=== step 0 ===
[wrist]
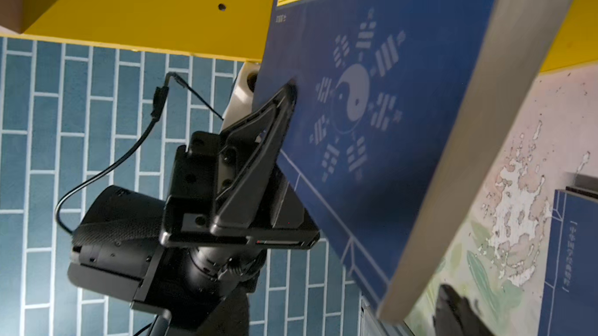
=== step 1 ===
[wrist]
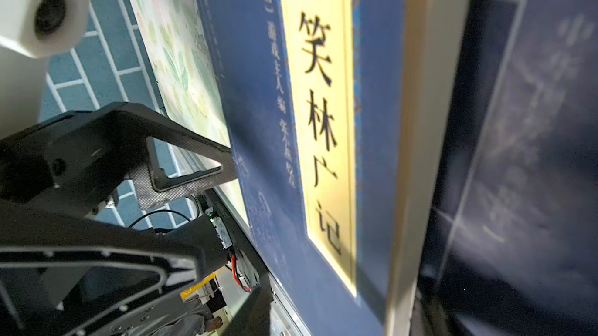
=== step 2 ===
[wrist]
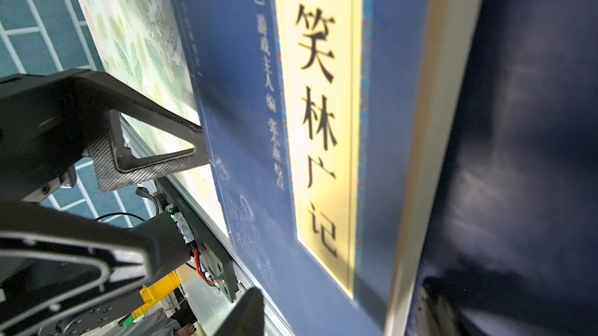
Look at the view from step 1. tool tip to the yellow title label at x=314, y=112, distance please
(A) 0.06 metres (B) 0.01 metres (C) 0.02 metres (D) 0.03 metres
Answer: A
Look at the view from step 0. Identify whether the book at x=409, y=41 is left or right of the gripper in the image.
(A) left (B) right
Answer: B
